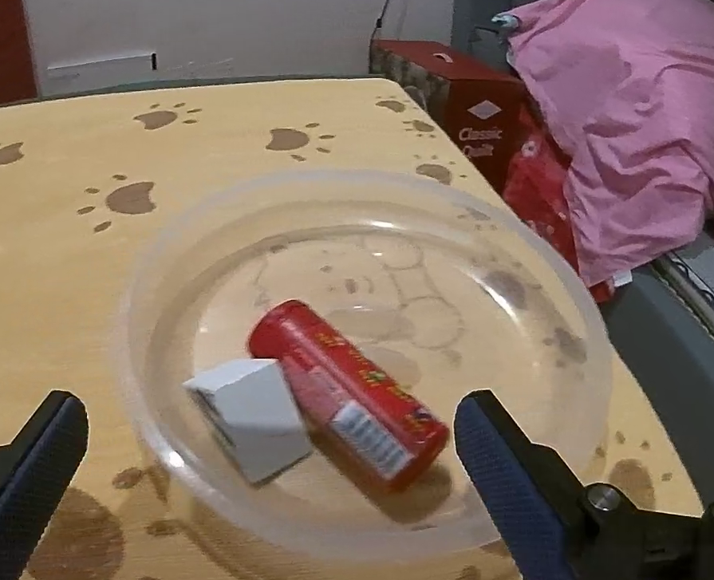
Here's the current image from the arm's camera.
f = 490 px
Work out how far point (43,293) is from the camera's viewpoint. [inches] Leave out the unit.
9.3

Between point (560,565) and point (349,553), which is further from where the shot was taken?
point (349,553)

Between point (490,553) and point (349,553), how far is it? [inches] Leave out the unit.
2.6

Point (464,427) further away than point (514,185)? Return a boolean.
False

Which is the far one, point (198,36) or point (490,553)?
point (198,36)

